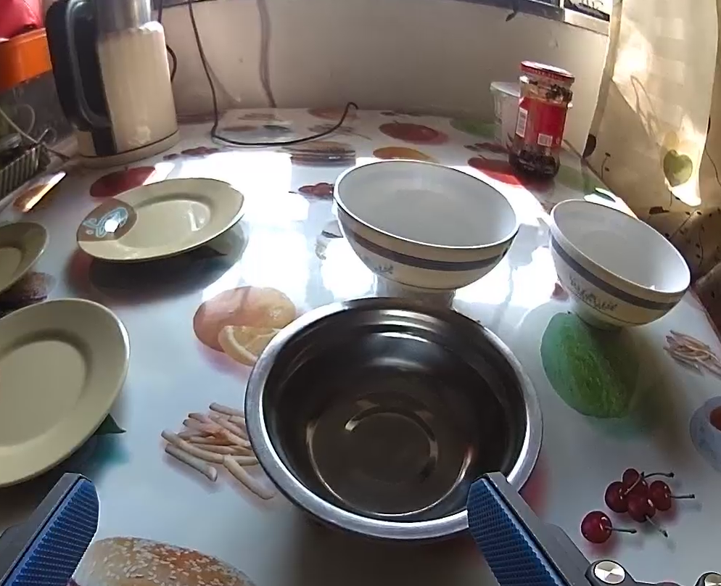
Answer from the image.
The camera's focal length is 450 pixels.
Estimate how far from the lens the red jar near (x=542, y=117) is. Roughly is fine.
Depth: 457 mm.
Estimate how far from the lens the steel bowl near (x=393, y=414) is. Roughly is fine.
Depth: 217 mm.
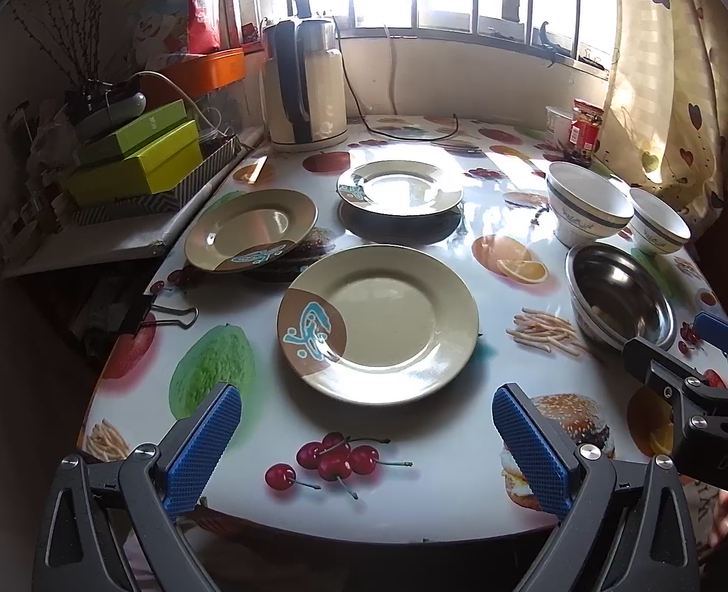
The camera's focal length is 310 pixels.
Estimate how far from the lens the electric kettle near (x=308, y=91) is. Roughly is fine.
Depth: 411 mm.
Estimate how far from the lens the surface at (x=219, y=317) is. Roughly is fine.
Depth: 247 mm.
